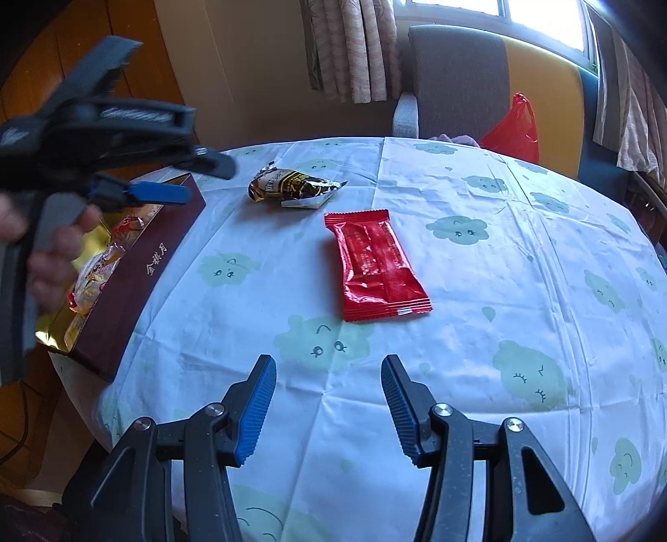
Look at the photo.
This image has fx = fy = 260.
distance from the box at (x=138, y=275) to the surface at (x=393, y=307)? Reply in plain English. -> ~23.9 cm
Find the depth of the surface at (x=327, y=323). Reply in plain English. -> Estimated at 18.0 cm.
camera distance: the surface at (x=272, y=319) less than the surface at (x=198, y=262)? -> yes
